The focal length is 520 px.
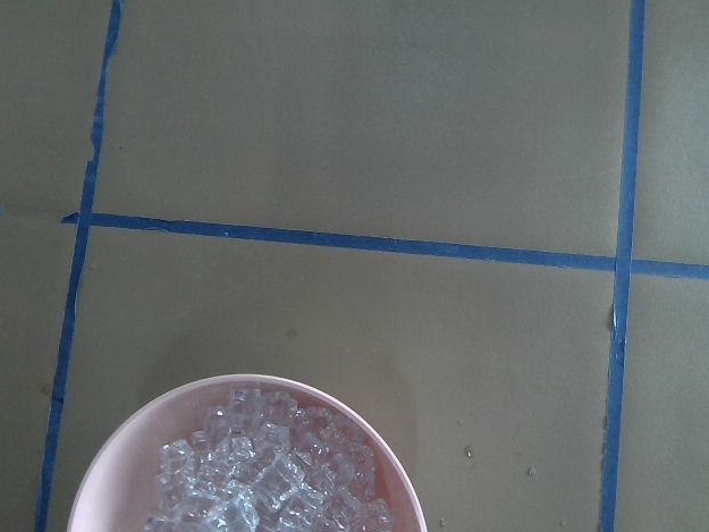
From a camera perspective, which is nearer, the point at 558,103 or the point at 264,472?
the point at 264,472

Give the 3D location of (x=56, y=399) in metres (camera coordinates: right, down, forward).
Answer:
(-0.227, 0.102, 0.400)

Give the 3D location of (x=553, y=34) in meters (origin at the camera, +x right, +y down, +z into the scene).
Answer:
(0.150, -0.175, 0.393)

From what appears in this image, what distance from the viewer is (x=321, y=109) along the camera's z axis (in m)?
0.402

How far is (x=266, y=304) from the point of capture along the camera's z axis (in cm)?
39.4

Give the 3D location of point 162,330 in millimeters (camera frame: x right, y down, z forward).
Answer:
(-145, 49, 398)

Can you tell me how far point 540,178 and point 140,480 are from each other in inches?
13.61

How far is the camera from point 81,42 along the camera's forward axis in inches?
16.63

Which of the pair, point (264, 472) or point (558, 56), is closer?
point (264, 472)

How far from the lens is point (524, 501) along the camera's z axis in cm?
36.9

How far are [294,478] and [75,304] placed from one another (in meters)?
0.219

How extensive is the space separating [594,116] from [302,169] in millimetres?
221

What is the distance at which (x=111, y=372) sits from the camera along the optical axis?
399 mm

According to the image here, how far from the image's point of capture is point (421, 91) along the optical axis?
39.7 centimetres

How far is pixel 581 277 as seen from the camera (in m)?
0.378

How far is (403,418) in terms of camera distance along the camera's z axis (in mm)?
379

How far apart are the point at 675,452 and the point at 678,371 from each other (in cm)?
5.6

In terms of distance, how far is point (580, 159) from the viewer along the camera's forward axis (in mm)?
384

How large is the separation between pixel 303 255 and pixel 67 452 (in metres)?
0.232

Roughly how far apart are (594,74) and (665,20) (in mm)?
67
